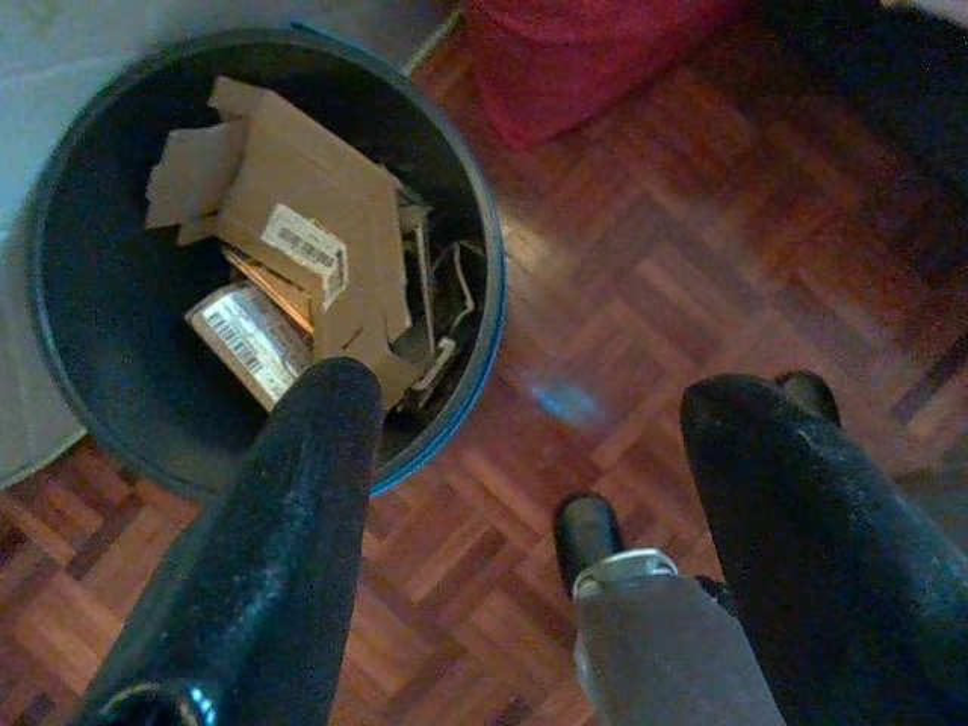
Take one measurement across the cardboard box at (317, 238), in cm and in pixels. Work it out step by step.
Real span ≈ 18.7 cm
Endpoints: (180, 130), (407, 309)
Span in pixels = √((407 − 180)² + (309 − 130)²) = 289 px
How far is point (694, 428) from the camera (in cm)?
9.8
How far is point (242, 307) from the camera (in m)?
0.502
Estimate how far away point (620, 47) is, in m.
0.502
